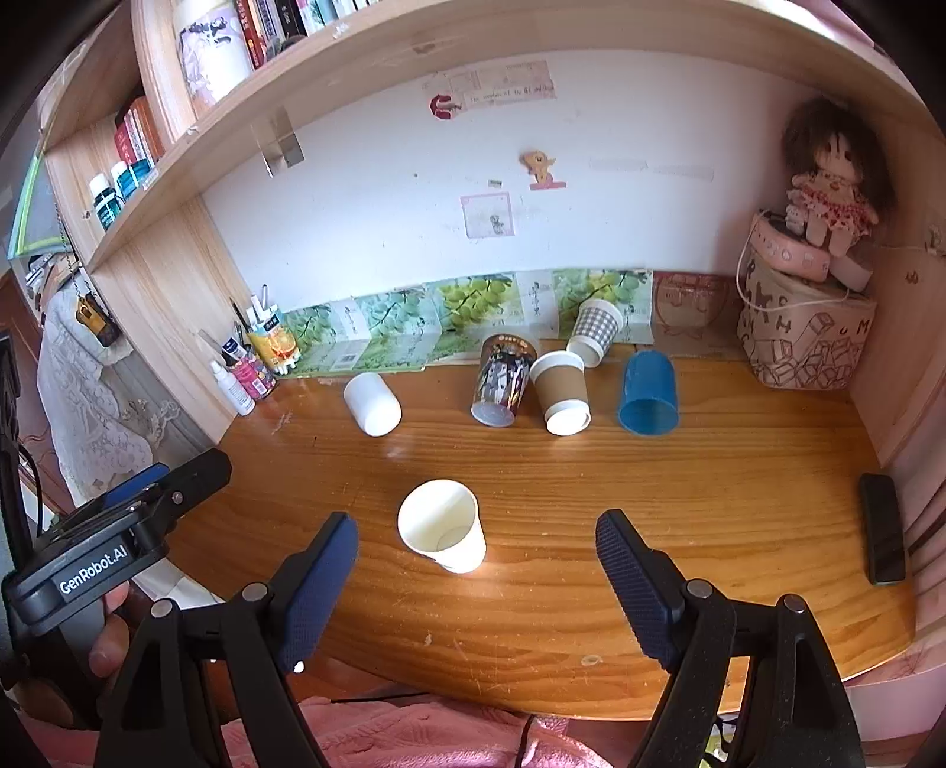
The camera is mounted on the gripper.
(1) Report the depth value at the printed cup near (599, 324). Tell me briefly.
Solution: That's 0.472m.
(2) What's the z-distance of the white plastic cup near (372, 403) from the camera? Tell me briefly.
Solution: I'd say 0.472m.
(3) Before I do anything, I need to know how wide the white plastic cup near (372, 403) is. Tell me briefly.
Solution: Maybe 0.062m.
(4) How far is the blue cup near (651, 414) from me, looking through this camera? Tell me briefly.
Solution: 0.413m or so.
